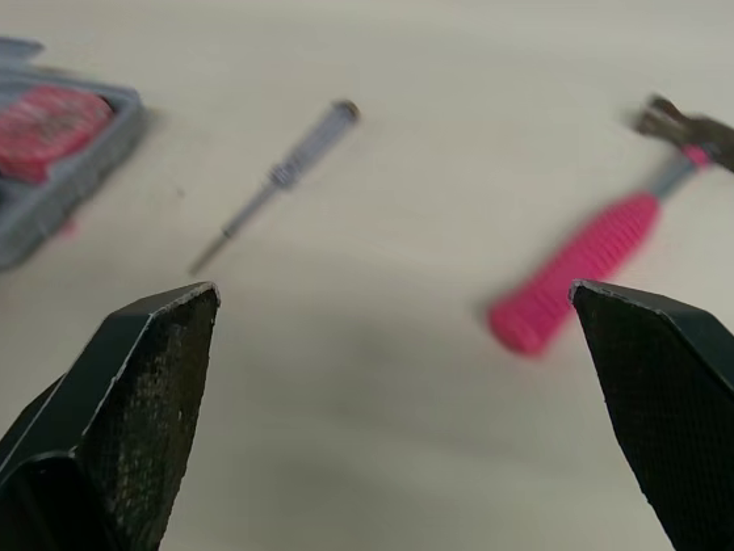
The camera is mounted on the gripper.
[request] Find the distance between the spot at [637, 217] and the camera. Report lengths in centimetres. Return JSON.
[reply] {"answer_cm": 21.0}
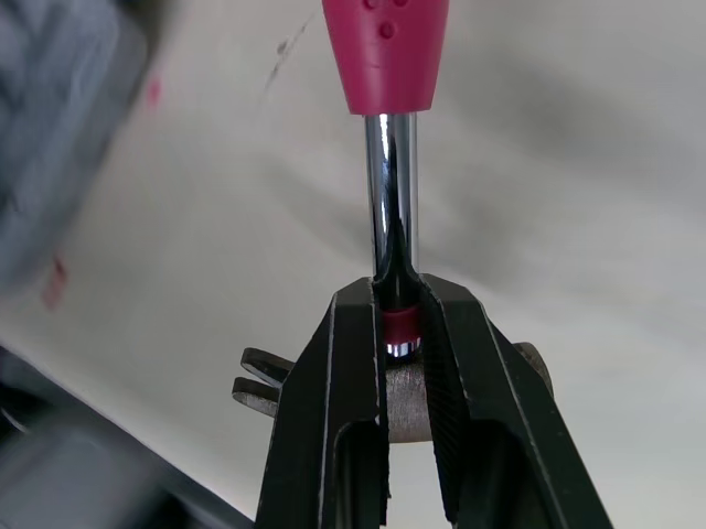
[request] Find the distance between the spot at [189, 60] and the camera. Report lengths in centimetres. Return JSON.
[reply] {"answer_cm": 14.2}
